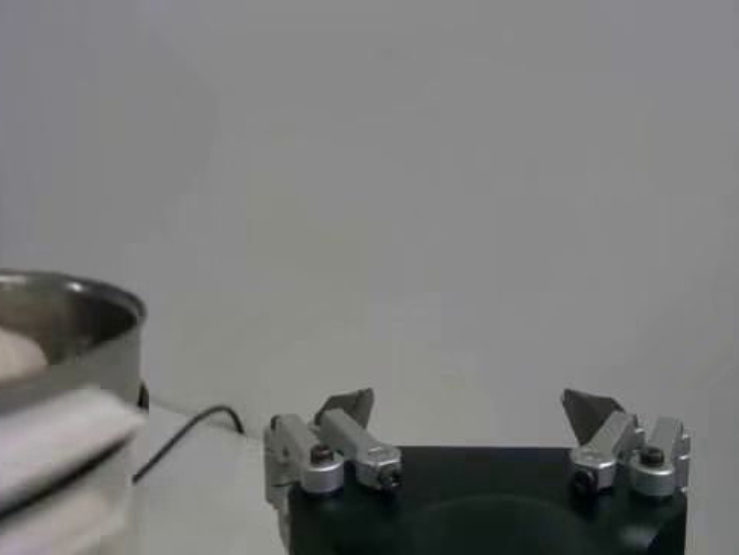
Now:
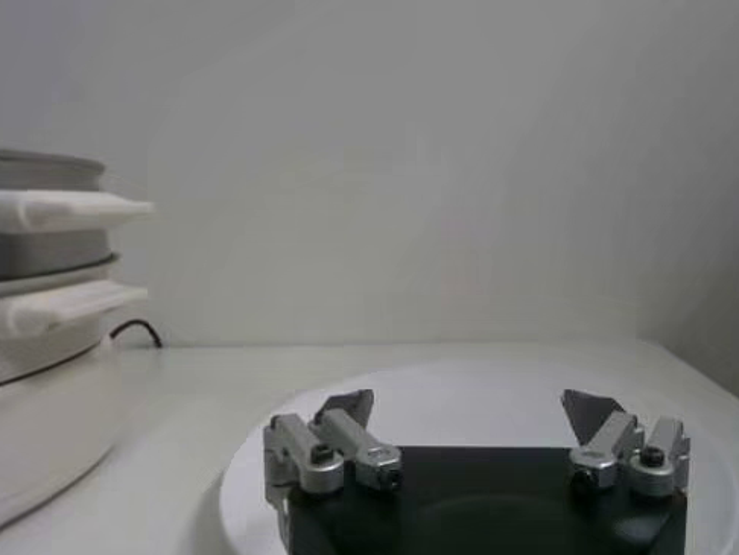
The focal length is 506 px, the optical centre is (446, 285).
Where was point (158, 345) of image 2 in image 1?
[240, 431]
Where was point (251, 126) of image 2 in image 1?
[361, 227]
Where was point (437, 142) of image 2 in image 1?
[576, 286]
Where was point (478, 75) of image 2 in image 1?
[650, 210]
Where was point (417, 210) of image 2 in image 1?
[535, 363]
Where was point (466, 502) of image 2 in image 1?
on the gripper
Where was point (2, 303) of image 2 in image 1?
out of view
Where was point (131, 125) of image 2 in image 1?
[248, 205]
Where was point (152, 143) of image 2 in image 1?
[264, 227]
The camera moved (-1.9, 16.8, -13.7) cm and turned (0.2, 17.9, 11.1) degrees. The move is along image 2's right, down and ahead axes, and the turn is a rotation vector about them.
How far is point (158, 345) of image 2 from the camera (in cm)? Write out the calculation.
In image 1: (240, 431)
Lens distortion: small
Without the rotation = (240, 431) rotated by (-0.2, -17.9, -11.1) degrees = (64, 523)
Parallax in y = 523 - 345 = 178 px
Pixels from centre = 523 - 285 = 238 px
Depth = (focal length * move down - pixels from centre * move ahead) / parallax = (506 * 16.8 - 238 * (-13.7)) / 178 = (8500.8 - (-3260.6)) / 178 = 11761.4 / 178 = 66.1 cm
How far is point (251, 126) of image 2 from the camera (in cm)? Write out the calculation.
In image 1: (361, 227)
Lens distortion: small
Without the rotation = (361, 227) rotated by (-0.2, -17.9, -11.1) degrees = (173, 258)
Parallax in y = 258 - 126 = 132 px
Pixels from centre = 258 - 285 = -27 px
Depth = (focal length * move down - pixels from centre * move ahead) / parallax = (506 * 16.8 - (-27) * (-13.7)) / 132 = (8500.8 - 369.9) / 132 = 8130.9 / 132 = 61.6 cm
